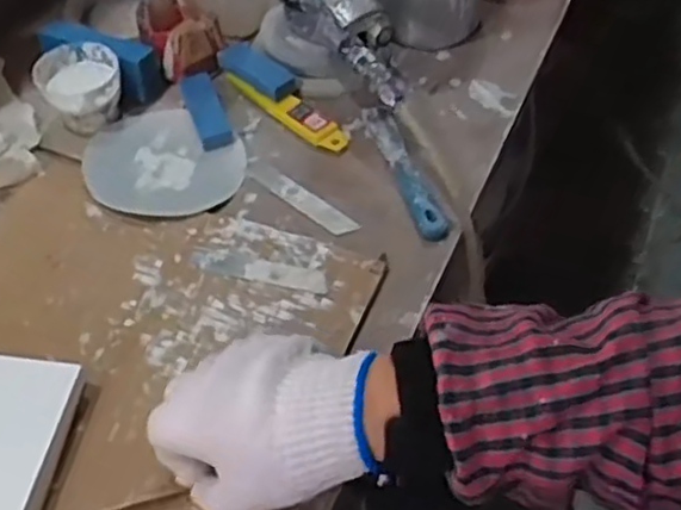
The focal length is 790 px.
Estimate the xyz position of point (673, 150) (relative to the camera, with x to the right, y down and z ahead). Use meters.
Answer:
(0.792, -0.249, 1.848)

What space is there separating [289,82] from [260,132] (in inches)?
2.04

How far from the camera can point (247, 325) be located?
1.704 ft

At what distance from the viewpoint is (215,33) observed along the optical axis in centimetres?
66.2

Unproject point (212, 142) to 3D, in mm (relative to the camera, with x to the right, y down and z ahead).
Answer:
(-98, -87, 619)

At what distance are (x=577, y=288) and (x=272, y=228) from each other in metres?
2.17

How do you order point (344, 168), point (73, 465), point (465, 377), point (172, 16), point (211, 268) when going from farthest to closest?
point (172, 16)
point (344, 168)
point (211, 268)
point (73, 465)
point (465, 377)

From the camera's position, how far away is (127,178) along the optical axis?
1.966 feet

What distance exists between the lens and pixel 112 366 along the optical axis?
504 millimetres

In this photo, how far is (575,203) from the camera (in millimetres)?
2393

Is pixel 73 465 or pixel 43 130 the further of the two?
pixel 43 130

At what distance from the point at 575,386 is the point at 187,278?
0.926ft

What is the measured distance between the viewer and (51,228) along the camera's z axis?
1.871ft

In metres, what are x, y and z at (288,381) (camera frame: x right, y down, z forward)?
(-0.026, 0.062, 0.390)

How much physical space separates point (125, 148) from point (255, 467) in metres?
0.33

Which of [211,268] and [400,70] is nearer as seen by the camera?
[211,268]

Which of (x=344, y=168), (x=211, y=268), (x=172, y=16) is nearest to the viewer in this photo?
(x=211, y=268)

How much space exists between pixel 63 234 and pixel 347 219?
0.654 feet

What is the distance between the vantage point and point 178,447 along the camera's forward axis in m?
0.41

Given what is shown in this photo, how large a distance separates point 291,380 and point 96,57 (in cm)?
36.8

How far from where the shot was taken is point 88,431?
0.47 metres

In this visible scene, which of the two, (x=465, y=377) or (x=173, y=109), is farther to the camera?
(x=173, y=109)

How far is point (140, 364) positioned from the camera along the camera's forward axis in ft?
1.66
